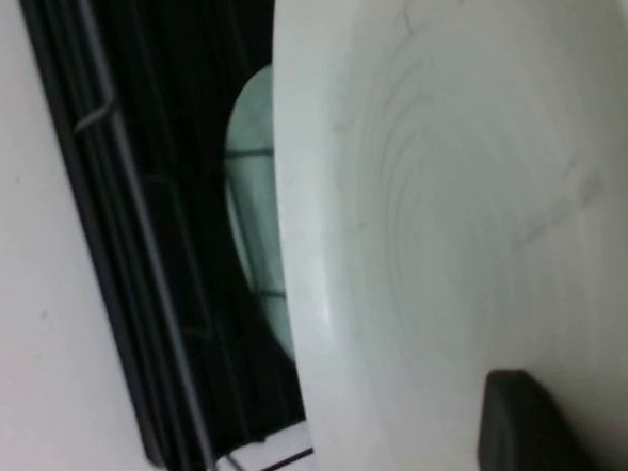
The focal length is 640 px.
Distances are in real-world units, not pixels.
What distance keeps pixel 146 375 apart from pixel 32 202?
0.121 meters

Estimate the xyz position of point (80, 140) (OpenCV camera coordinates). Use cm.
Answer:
(-13.0, -5.3, 35.8)

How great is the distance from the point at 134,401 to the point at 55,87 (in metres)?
0.189

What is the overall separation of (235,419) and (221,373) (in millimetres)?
30

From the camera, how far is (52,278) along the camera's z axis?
38.2 centimetres

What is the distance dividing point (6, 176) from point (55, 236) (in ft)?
0.141

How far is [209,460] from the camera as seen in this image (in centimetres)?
35.9

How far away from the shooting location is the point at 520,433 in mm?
91

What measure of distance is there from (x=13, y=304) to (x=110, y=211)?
0.275 feet

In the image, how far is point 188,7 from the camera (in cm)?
35.2

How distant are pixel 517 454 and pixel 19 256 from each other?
34.8cm

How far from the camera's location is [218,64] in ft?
1.191

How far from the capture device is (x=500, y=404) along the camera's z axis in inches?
4.07

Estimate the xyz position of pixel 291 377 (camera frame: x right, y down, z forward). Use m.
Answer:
(-0.014, 0.090, 0.404)

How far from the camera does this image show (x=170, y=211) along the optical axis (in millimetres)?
353

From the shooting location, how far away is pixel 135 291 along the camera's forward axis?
1.182ft

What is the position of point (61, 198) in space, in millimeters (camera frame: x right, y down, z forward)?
(-150, -22, 381)

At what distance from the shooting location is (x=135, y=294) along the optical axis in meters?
0.361
